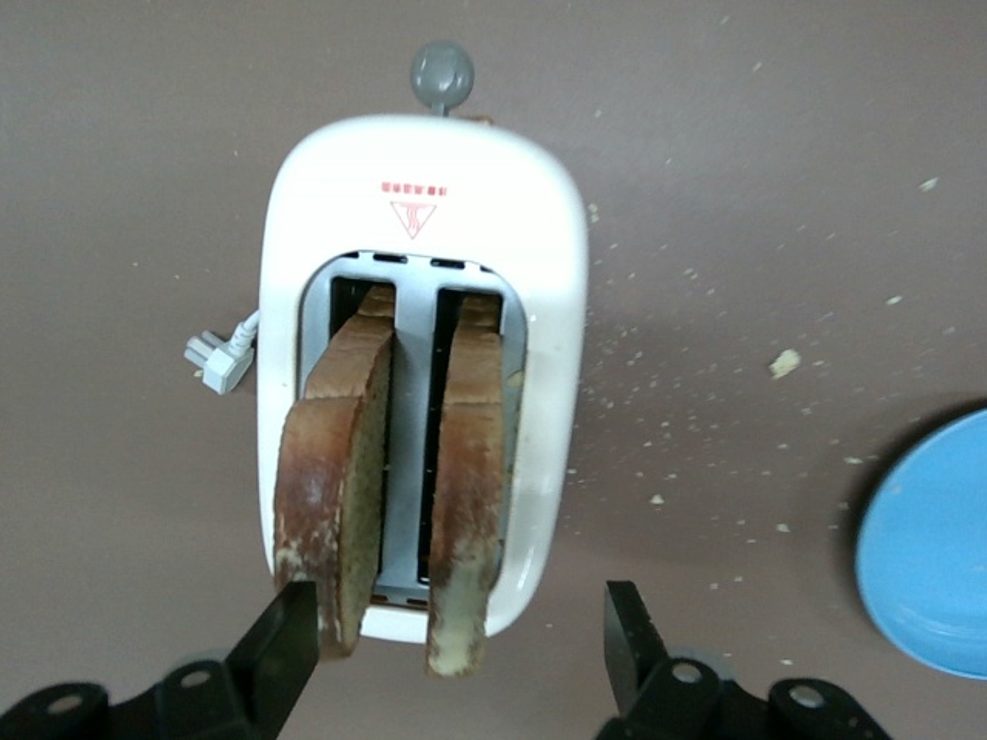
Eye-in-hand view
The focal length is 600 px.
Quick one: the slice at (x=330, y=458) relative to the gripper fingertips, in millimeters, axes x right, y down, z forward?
(-37, -39, 5)
